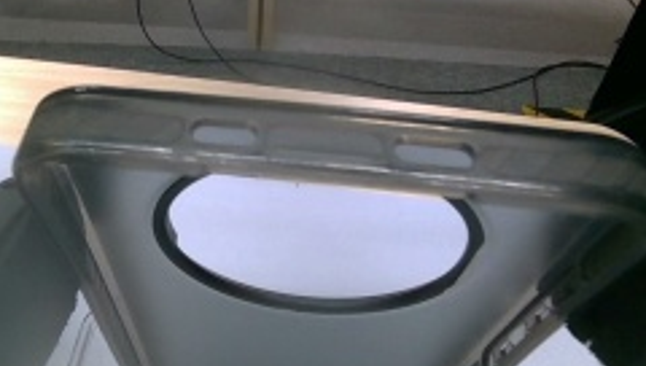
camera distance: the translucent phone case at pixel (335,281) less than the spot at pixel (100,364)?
no
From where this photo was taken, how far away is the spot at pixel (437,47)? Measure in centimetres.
about 166.5 cm
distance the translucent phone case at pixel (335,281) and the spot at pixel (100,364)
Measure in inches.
about 3.9 in
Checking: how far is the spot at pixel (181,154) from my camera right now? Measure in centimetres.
about 6.2 cm
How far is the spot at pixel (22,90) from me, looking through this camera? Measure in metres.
about 0.348 m
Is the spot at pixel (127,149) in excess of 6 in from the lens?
no
